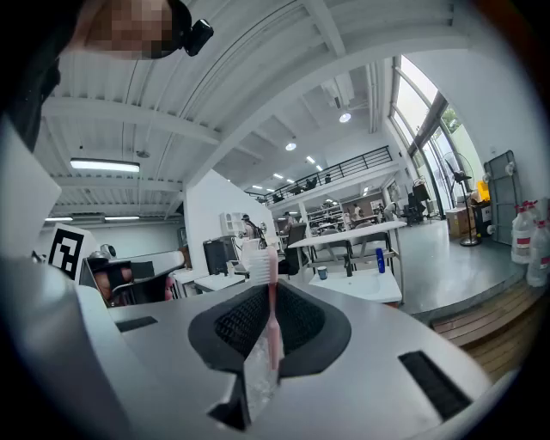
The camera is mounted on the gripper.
**Determine the additional camera distance of point (345, 220) over the point @ (369, 284). Answer in cm. Round it. Don't use digits.**
Five hundred thirteen centimetres.

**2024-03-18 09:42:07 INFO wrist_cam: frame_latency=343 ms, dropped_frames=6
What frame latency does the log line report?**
343 ms

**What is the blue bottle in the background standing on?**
A white table

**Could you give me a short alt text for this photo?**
A gripper holds a pink toothbrush in a bright, white workshop with tables and tall windows.

**Which of point (174, 150) or point (336, 218) is the shorter distance from the camera?**
Point (174, 150).

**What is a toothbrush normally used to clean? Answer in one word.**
Teeth

